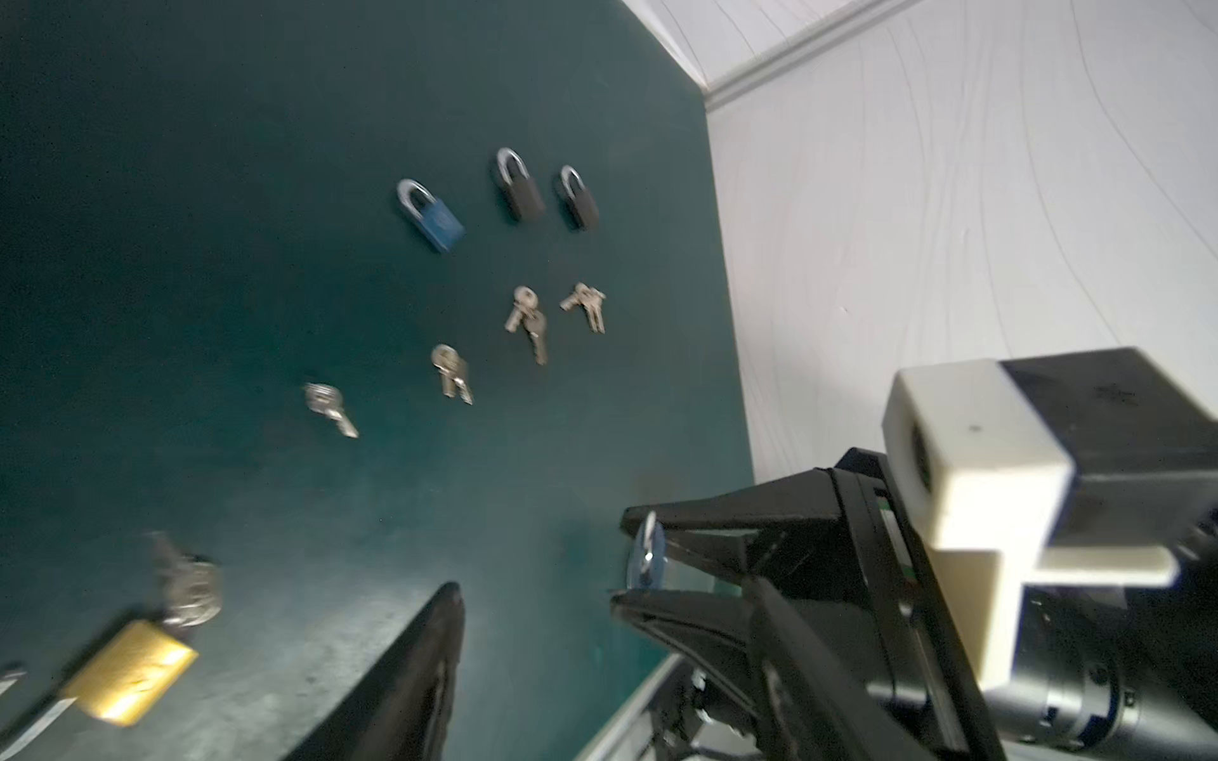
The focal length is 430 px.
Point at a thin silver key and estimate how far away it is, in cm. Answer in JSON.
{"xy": [535, 321], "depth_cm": 34.5}
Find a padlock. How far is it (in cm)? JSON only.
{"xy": [438, 223], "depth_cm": 27.9}
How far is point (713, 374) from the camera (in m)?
0.610
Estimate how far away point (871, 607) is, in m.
0.131
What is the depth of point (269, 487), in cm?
20.1
